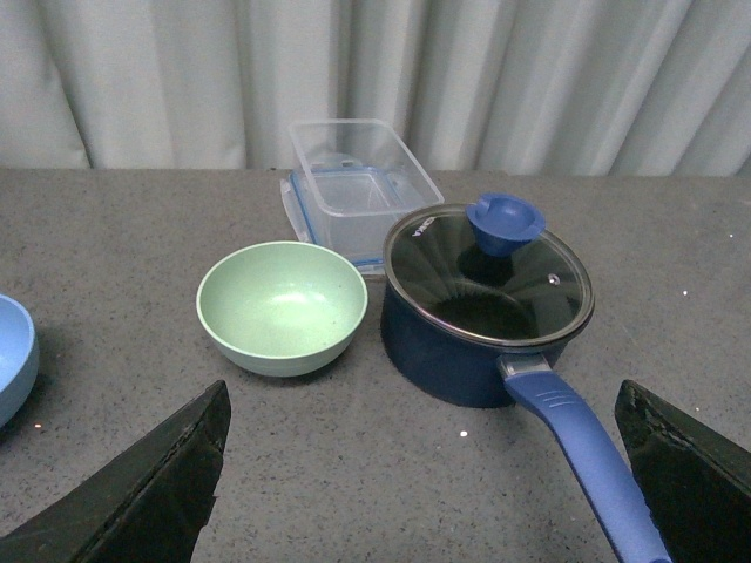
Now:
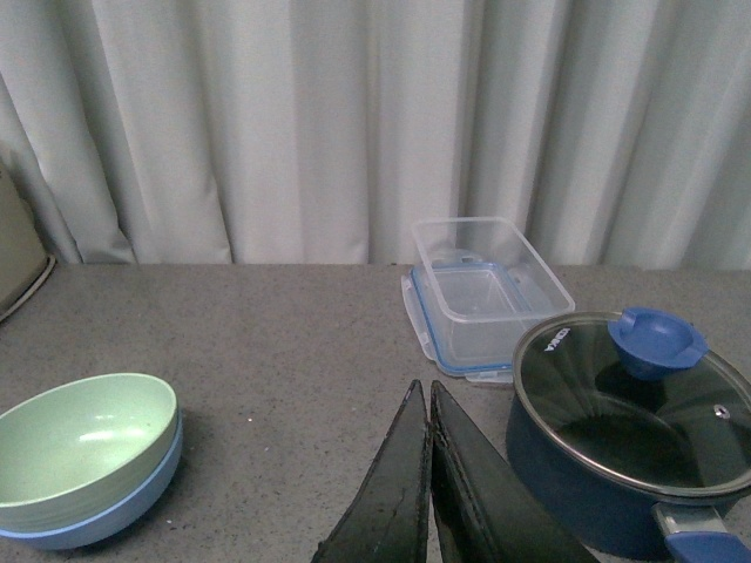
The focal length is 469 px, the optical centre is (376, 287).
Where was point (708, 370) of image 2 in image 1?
[548, 249]
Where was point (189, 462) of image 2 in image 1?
[56, 369]
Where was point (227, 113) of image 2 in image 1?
out of view
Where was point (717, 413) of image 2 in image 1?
[551, 281]
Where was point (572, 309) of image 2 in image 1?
[440, 202]
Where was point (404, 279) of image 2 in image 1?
[283, 183]
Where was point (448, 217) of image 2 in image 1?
[327, 118]
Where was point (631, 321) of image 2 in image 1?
[487, 205]
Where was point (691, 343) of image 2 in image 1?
[533, 221]
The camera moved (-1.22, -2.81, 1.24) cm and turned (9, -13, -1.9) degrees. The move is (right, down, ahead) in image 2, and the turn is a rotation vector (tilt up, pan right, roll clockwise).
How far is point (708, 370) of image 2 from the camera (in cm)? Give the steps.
Same point in image 1: (548, 249)
Lens distortion: small
Corrected for the turn = (548, 249) rotated by (-9, 13, 1.9) degrees = (683, 331)
Parallax in y = 331 - 370 = -39 px
Pixels from centre = 331 - 287 = 44 px
Depth = (focal length × move down - pixels from centre × move ahead) / parallax = (469 × (-2.81) - 44 × 1.24) / (-39) = (-1317.89 - 54.56) / (-39) = -1372.45 / (-39) = 35.2 cm
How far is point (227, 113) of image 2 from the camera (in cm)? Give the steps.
Same point in image 1: out of view, so can't triangulate
Estimated depth ≈ 54.7 cm
